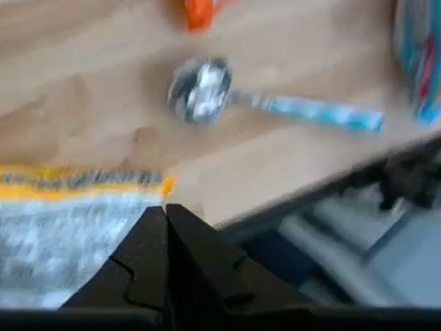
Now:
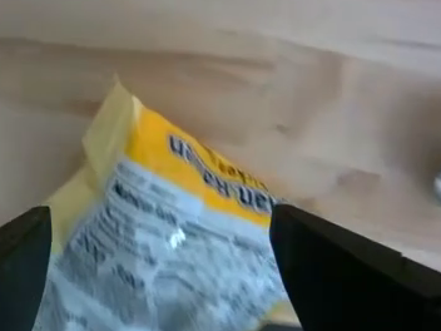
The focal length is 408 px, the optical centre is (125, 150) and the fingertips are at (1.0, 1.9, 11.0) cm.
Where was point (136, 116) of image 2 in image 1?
out of view
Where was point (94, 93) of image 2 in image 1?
out of view
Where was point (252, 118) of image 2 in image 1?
[53, 135]
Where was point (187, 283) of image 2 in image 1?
[62, 249]
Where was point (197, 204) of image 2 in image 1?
[38, 204]
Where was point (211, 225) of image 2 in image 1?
[54, 211]
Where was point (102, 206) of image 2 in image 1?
out of view
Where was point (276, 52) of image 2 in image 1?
[38, 93]
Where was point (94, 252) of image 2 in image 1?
out of view
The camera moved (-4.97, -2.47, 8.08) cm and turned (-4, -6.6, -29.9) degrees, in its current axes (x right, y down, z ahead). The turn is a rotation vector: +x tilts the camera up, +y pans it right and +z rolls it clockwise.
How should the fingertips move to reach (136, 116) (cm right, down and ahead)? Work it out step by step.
Same point in image 1: out of view, so can't triangulate
Depth by eye ≈ 12.6 cm
Right of the camera = (x − centre x) × depth / focal length = (136 − 125) × 12.6 / 408 = 0.3 cm
Down from the camera = (y − centre y) × depth / focal length = (116 − 150) × 12.6 / 408 = -1.1 cm
Offset = (right, down, depth) − fingertips = (0.3, -1.1, 12.6) − (1.0, 1.9, 11.0) = (-0.7, -3.0, 1.6) cm
Would the fingertips close on that exact spot? no
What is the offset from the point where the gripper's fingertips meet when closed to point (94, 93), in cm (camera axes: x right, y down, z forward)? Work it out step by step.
Same point in image 1: out of view, so can't triangulate
Depth by eye ≈ 14.9 cm
Right of the camera = (x − centre x) × depth / focal length = (94 − 125) × 14.9 / 408 = -1.1 cm
Down from the camera = (y − centre y) × depth / focal length = (93 − 150) × 14.9 / 408 = -2.1 cm
Offset = (right, down, depth) − fingertips = (-1.1, -2.1, 14.9) − (1.0, 1.9, 11.0) = (-2.1, -4.0, 3.9) cm
Would the fingertips close on that exact spot? no
